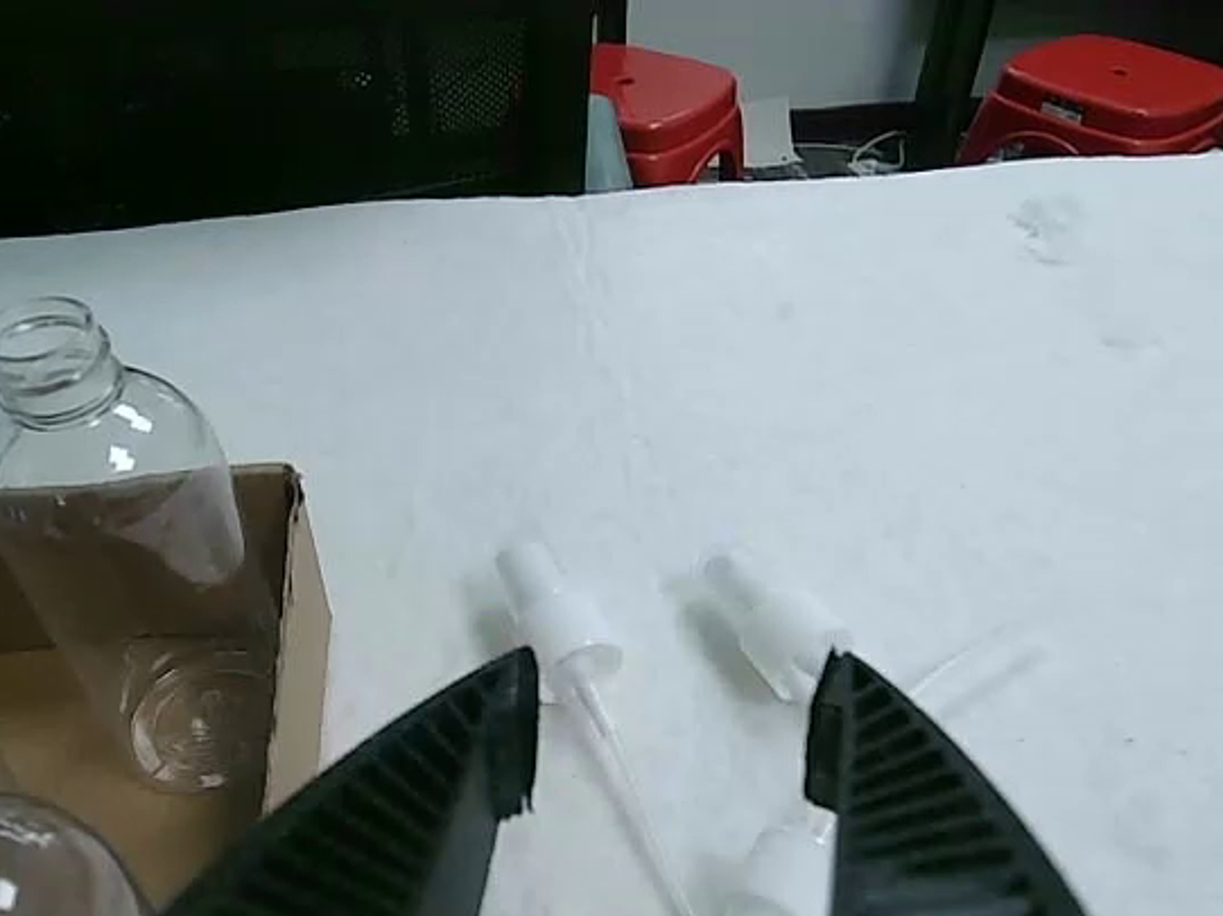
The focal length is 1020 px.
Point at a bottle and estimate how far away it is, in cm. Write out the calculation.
Location: (102, 476)
Edges: (27, 595), (231, 493)
Apparent size = sqrt((231 - 27)^2 + (595 - 493)^2) = 228 px
Physical size ≈ 4.3 cm
Distance = focal length * physical size / apparent size = 1020 * 4.3 / 228 = 19.2 cm
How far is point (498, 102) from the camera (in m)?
0.62
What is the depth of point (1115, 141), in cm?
134.0
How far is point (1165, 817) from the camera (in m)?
0.24
